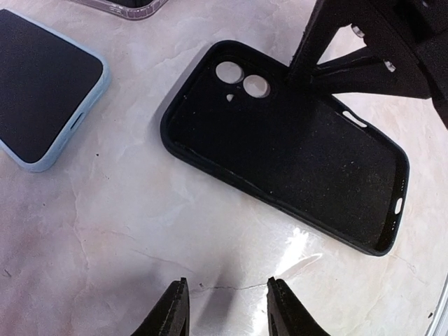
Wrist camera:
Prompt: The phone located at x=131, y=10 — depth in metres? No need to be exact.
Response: 0.13 metres or so.

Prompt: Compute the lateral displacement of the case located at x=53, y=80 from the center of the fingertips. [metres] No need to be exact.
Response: From here, 0.10 metres left.

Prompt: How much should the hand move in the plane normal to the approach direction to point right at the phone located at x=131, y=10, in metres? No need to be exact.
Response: Go 0.06 metres left and 0.12 metres up.

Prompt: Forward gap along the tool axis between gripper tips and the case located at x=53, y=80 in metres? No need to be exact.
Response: Roughly 0.06 metres.

